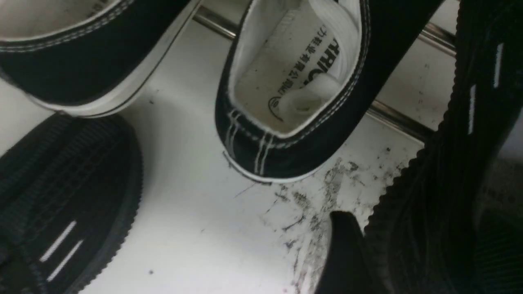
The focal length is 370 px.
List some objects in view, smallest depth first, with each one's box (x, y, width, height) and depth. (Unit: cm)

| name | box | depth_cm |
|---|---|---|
| black canvas shoe | [0, 0, 201, 117] | 16.5 |
| black knit sneaker | [0, 114, 143, 180] | 22.6 |

